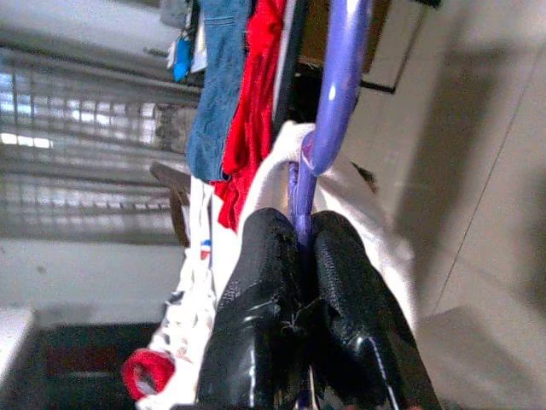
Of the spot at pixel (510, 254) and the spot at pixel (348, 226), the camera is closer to the spot at pixel (348, 226).
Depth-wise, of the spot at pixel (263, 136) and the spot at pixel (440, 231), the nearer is the spot at pixel (263, 136).
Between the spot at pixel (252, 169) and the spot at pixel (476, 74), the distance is 0.808 m.
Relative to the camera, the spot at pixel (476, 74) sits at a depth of 0.945 m.
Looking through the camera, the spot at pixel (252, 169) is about 0.494 m away.
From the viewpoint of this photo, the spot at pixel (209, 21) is 0.585 m away.
